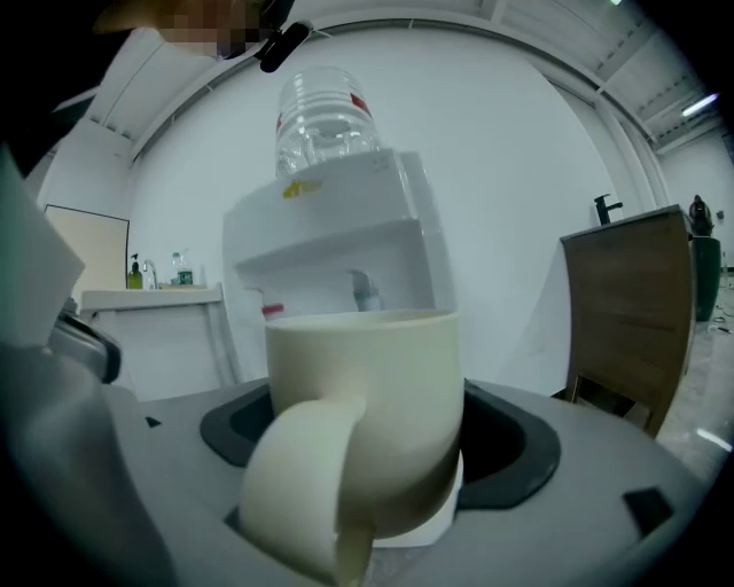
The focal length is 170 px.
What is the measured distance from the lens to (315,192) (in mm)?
184

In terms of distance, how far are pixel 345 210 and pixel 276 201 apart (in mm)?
96

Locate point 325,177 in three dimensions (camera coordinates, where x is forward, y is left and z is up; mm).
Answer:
(182, 51, 137)

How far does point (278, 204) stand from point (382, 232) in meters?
0.137

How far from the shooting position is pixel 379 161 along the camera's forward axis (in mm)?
174

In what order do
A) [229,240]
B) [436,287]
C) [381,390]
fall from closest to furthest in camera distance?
[381,390], [436,287], [229,240]

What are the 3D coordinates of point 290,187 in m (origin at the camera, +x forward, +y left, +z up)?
(0.189, 0.097, 0.132)

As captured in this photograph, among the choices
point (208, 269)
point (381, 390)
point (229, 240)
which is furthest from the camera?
point (208, 269)

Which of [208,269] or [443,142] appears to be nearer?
[443,142]

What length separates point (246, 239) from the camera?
0.657ft

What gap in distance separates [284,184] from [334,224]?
96 millimetres

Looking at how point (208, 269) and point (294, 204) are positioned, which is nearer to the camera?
point (294, 204)

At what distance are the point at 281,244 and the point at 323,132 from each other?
0.242 meters

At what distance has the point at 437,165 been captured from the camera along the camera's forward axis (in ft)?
1.484

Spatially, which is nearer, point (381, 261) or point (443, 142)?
point (381, 261)

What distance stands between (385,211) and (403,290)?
0.092 metres

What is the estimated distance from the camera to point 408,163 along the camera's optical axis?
0.171 meters

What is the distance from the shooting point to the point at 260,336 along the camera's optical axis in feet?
0.732

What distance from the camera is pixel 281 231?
191mm

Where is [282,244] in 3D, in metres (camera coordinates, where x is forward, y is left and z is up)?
(0.191, 0.102, 0.056)

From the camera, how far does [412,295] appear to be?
0.202 metres

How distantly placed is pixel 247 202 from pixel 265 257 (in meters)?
0.092

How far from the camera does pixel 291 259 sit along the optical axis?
22.1cm
